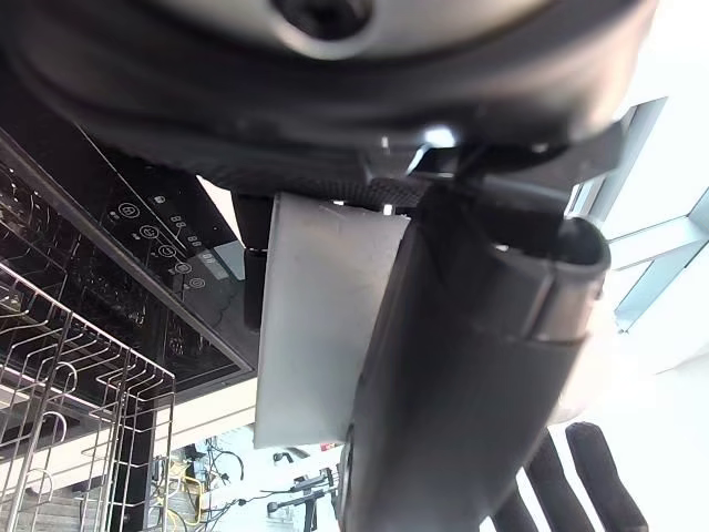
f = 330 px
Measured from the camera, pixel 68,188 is 26.9 cm away.
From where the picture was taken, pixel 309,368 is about 9.7 cm away.
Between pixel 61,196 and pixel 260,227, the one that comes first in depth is pixel 260,227.
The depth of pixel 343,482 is 8.4 cm.
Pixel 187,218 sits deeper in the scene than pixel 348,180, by 24.8 cm.
